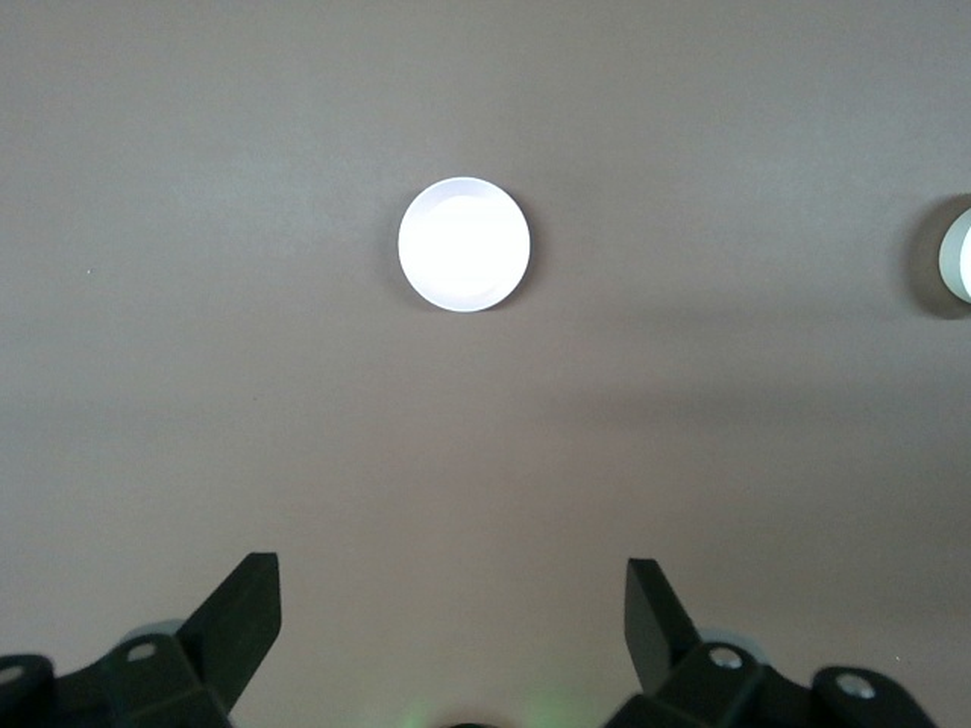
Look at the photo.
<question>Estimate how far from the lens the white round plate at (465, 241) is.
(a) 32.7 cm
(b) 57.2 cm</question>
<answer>b</answer>
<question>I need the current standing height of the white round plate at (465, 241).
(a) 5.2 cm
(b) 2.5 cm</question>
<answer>b</answer>
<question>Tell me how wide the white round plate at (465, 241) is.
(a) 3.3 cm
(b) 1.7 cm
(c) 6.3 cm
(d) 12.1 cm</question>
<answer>d</answer>
